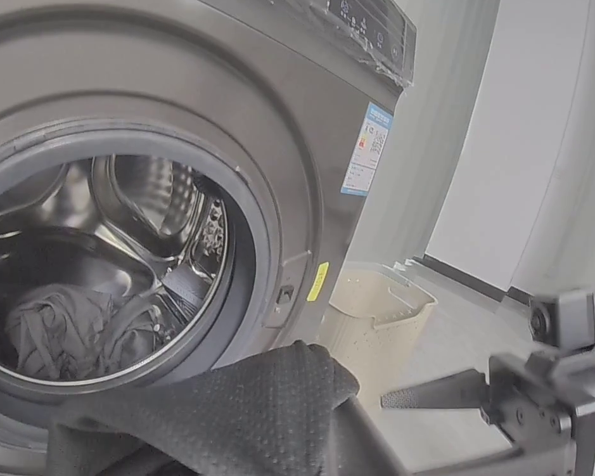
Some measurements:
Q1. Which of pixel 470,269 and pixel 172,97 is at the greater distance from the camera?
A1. pixel 470,269

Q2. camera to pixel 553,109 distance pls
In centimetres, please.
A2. 189.2

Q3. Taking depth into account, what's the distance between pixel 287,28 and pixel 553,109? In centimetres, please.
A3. 260.5

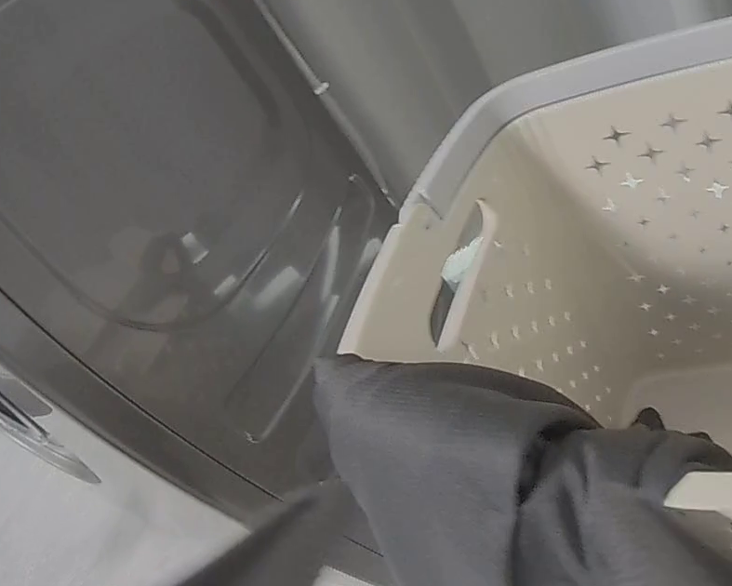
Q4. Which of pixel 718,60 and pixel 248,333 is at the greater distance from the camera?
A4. pixel 248,333

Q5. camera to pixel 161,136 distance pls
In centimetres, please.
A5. 34.6

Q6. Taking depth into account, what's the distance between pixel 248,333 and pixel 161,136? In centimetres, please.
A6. 16.4

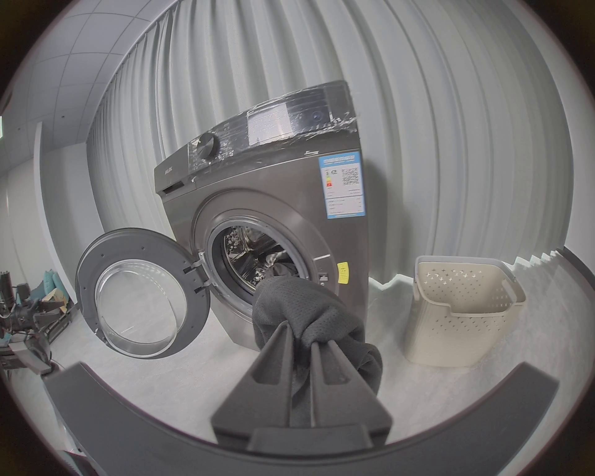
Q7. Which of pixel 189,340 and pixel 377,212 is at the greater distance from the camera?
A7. pixel 377,212

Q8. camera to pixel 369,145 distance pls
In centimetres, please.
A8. 67.5

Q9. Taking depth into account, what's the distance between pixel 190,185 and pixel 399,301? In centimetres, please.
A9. 104.6

